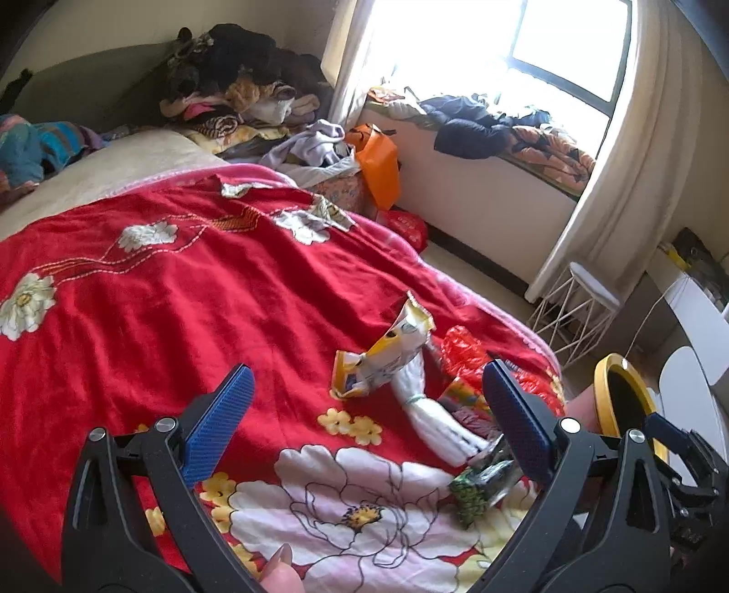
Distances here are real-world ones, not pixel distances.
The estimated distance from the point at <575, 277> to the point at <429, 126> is 1125 mm.
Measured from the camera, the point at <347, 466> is 165 mm away.
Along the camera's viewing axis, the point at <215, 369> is 196 mm out.
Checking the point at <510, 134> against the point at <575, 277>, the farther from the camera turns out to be the point at <510, 134>.
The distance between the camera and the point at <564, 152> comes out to 1024 mm.
